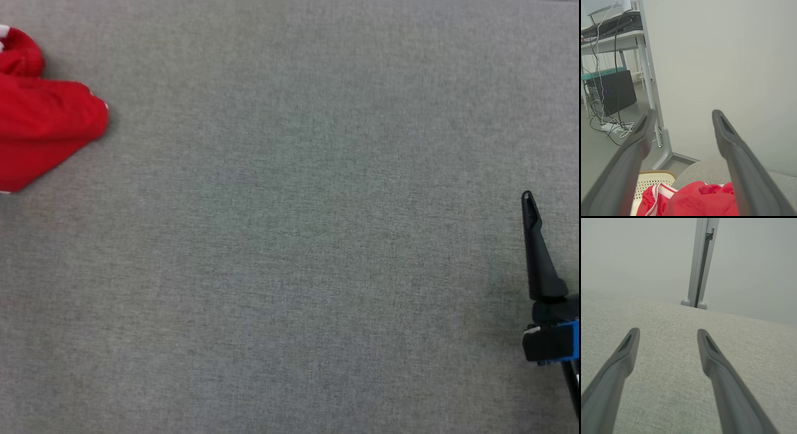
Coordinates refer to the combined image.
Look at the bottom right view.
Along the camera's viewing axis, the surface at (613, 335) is 208 mm out.
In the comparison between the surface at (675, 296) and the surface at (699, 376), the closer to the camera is the surface at (699, 376).
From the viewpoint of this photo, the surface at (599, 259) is 583 mm away.
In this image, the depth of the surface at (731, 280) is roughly 543 mm.
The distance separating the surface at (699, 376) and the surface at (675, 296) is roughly 484 mm.
